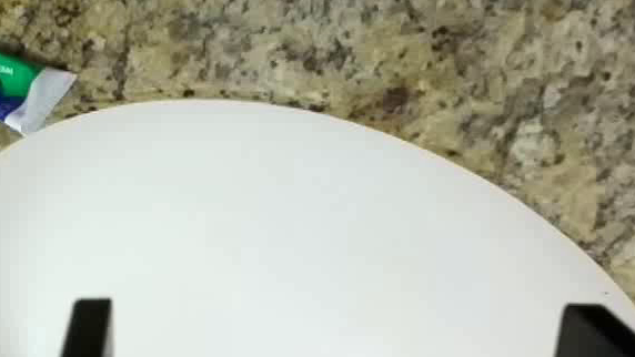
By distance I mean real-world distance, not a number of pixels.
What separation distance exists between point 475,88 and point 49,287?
23.2 centimetres

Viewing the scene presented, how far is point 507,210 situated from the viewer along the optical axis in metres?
0.360

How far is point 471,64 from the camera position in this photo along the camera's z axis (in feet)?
1.140

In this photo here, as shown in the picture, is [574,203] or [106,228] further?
[106,228]

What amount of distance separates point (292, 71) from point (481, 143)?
8.4 cm

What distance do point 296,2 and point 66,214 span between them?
0.506ft

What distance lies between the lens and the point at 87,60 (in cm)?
36.0

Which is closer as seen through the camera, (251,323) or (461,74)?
(461,74)

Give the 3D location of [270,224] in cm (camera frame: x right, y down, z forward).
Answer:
(-2.2, 2.1, 37.6)

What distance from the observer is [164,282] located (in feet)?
1.316

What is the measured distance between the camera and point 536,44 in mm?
343

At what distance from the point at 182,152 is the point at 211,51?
0.162ft

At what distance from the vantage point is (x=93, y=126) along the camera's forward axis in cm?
37.3

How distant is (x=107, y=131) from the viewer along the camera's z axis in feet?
1.223

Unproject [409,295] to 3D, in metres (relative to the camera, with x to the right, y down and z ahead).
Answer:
(0.040, 0.053, 0.375)

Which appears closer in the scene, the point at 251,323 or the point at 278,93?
the point at 278,93

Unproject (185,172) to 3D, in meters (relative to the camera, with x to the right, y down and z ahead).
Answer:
(-0.061, -0.003, 0.375)

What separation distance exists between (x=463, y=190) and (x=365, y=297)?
0.215 feet

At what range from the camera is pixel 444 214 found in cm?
36.4

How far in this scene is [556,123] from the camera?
35.1 cm

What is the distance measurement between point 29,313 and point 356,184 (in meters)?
0.191
